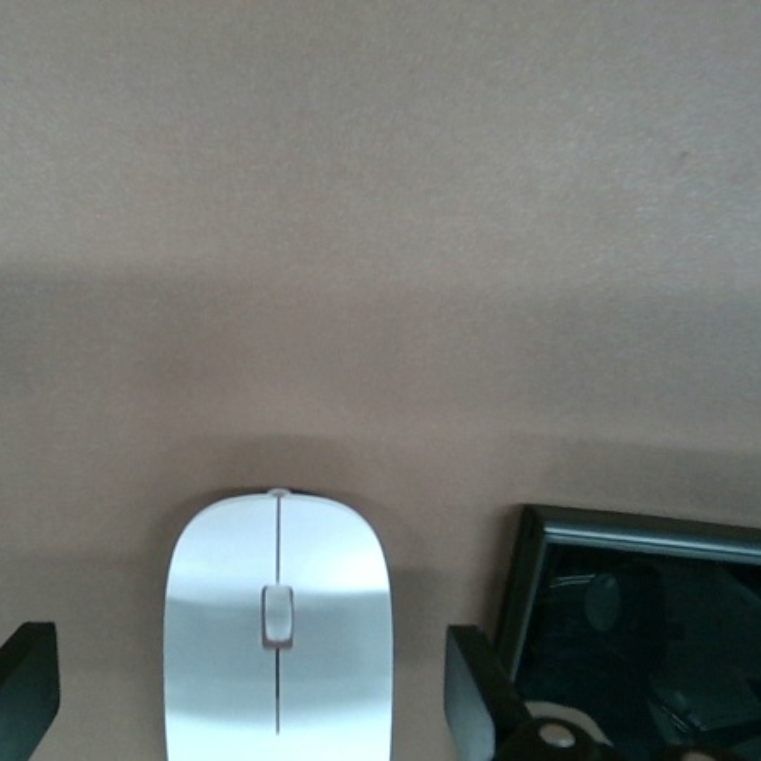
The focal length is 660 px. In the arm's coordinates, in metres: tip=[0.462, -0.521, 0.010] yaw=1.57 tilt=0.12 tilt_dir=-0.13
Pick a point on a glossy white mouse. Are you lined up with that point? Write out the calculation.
Glossy white mouse: pixel (280, 654)
Going straight down, the gripper lands at: (251, 665)
Error right in the picture ≈ 0.007 m
Error up in the picture ≈ 0.007 m
Picture right, in the arm's axes = (cos(yaw), sin(yaw)) = (cos(1.57), sin(1.57)) = (0.001, 1.000)
Picture up, in the arm's axes = (-sin(yaw), cos(yaw)) = (-1.000, 0.001)
Move = error right × picture right + error up × picture up = 0.007 × (0.001, 1.000) + 0.007 × (-1.000, 0.001) = (-0.007, 0.007) m
New position = tip + move = (0.462, -0.521) + (-0.007, 0.007) = (0.455, -0.514) m
Distance to move = √((-0.007)² + 0.007²) = 0.010 m
Lined up (within 0.02 m)? 0.010 < 0.02, so yes
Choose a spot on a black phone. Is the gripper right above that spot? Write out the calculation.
Black phone: pixel (663, 629)
Going straight down, the gripper lands at: (251, 665)
Error right in the picture ≈ 0.101 m
Error up in the picture ≈ 0.008 m
Picture right, in the arm's axes = (cos(yaw), sin(yaw)) = (cos(1.57), sin(1.57)) = (0.001, 1.000)
Picture up, in the arm's axes = (-sin(yaw), cos(yaw)) = (-1.000, 0.001)
Move = error right × picture right + error up × picture up = 0.101 × (0.001, 1.000) + 0.008 × (-1.000, 0.001) = (-0.008, 0.101) m
New position = tip + move = (0.462, -0.521) + (-0.008, 0.101) = (0.454, -0.420) m
Distance to move = √((-0.008)² + 0.101²) = 0.101 m
Lined up (within 0.02 m)? 0.101 ≥ 0.02, so no
